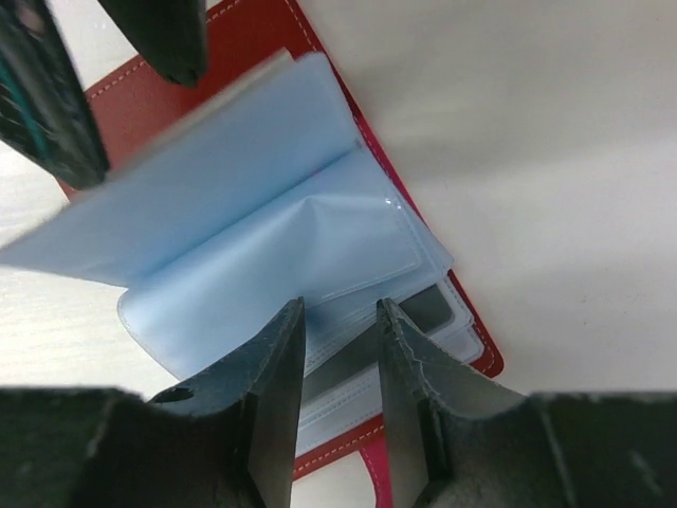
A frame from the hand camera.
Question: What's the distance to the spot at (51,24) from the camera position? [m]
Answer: 0.071 meters.

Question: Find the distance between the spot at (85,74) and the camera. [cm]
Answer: I'd say 16.3 centimeters.

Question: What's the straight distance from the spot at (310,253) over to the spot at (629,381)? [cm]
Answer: It comes to 12.1 centimeters.

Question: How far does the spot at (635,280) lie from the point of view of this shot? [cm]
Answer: I'd estimate 15.4 centimeters.

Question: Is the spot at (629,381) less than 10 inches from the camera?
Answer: yes

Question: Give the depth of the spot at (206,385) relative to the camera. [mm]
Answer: Approximately 79 millimeters.

